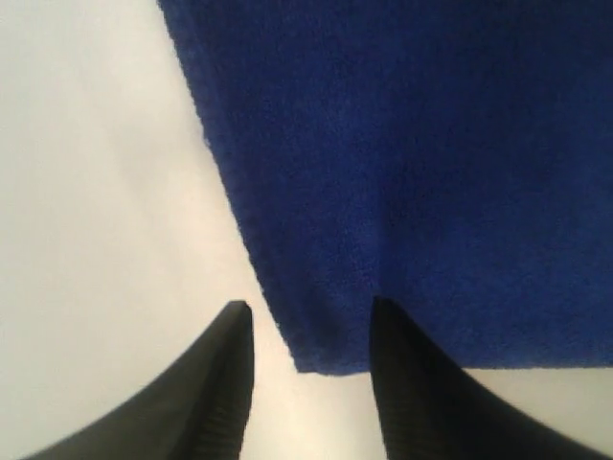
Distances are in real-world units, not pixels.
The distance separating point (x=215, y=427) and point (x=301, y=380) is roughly 0.070m.
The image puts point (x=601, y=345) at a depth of 0.141m.
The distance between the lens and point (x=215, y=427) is 0.090m.
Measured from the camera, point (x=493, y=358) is 0.141m away.
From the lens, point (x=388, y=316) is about 0.106m away.
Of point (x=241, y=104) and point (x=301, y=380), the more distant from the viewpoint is point (x=301, y=380).
